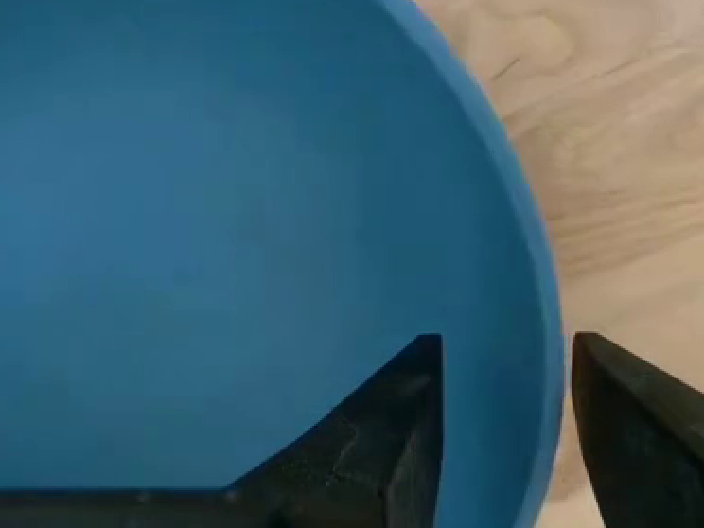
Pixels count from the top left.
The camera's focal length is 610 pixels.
Q1. What distance is the blue bowl seen at [127, 195] from the camera at, in inches?
A1. 6.0 inches

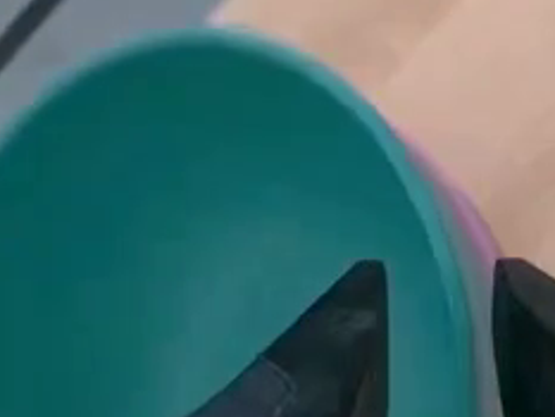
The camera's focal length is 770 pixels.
Q2. What distance is point [337, 8] from the camera at, in inches?
A2. 11.6 inches

